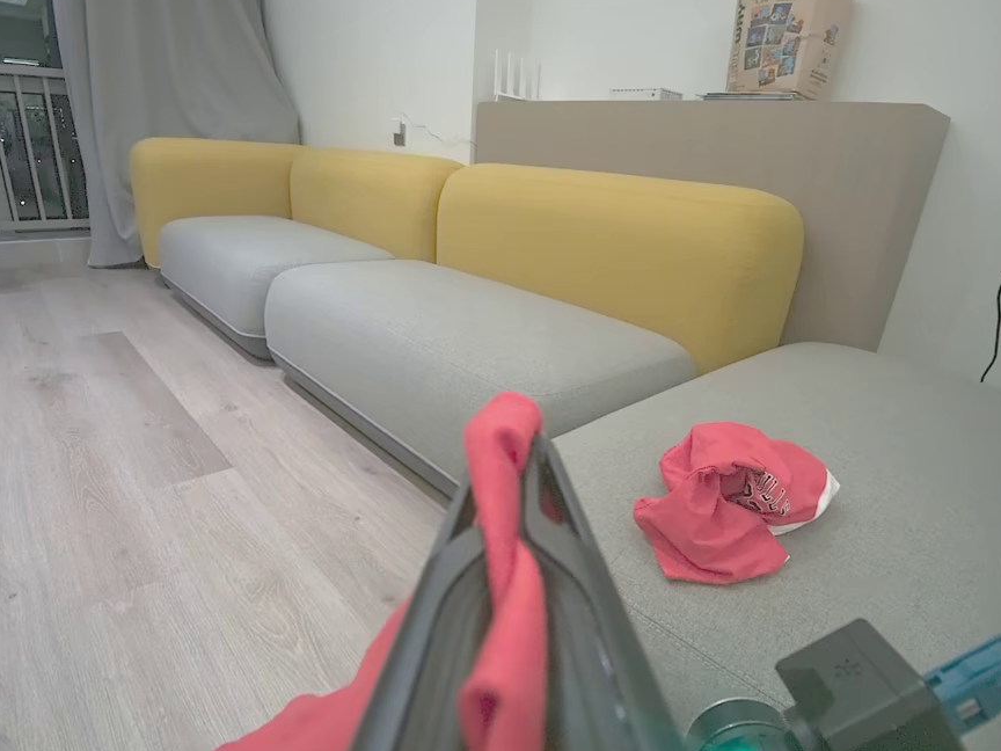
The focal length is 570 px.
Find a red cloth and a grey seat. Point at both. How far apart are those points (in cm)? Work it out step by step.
Red cloth: at (747, 483), depth ≈ 52.9 cm
Grey seat: at (402, 335), depth ≈ 120.6 cm
Offset across the image ≈ 51.3 cm
Depth offset = 120.6 - 52.9 = 67.7 cm
Straight-line distance = √(offset across the image² + depth offset²) = √(51.3² + 67.7²) = 84.9 cm
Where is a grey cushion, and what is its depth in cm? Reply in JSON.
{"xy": [918, 555], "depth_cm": 56.4}
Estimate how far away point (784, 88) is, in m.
1.478
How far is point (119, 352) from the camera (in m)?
1.834
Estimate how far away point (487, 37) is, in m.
2.128
